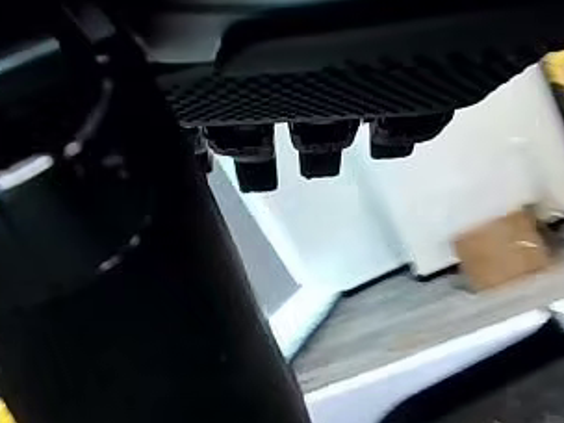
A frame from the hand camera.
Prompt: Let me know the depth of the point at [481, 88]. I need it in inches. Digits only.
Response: 2.8

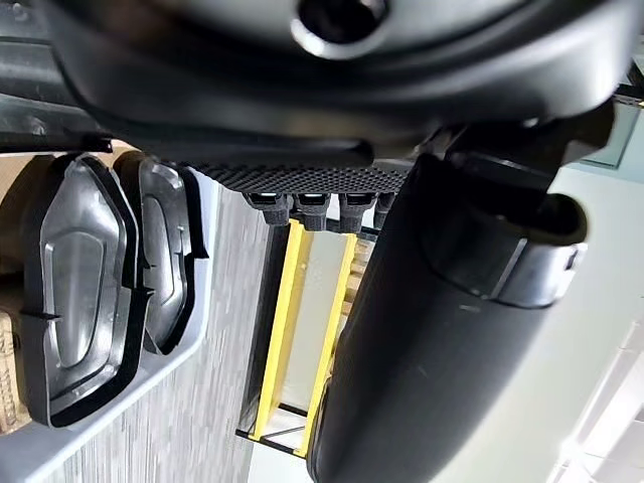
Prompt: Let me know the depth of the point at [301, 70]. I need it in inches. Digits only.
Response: 1.8

